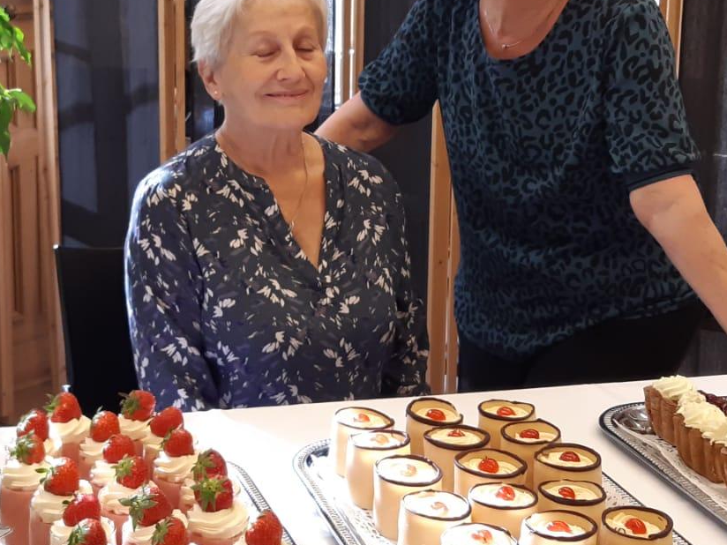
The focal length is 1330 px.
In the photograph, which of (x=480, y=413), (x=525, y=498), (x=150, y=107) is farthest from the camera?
(x=150, y=107)

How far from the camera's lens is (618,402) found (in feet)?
6.80

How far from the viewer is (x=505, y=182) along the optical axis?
2.40 m

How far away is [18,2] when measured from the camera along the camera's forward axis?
13.0 feet

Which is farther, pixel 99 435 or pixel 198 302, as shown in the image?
pixel 198 302

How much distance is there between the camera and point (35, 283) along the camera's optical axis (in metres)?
4.22

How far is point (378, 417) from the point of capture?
5.88ft

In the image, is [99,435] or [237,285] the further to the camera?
[237,285]

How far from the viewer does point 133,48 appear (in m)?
3.74

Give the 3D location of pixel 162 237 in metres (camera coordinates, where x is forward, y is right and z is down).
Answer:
(2.10, -0.32, -0.05)

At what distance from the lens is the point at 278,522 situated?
1369mm

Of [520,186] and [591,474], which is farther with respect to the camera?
[520,186]

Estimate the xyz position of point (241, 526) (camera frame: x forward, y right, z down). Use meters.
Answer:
(1.42, -0.13, 0.27)

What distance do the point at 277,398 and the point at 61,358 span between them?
7.66 feet

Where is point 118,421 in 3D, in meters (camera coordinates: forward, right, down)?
(1.66, -0.31, 0.19)

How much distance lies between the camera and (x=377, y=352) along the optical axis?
2.21 m

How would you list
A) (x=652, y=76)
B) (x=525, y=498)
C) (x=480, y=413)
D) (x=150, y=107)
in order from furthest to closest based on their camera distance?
(x=150, y=107) > (x=652, y=76) > (x=480, y=413) > (x=525, y=498)

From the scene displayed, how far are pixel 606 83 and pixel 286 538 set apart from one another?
114 centimetres

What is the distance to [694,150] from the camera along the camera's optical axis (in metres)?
2.27

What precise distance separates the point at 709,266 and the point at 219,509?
1.06 metres

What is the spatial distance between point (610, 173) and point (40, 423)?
1.16 meters

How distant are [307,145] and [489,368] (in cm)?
57

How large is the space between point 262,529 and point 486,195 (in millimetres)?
1216
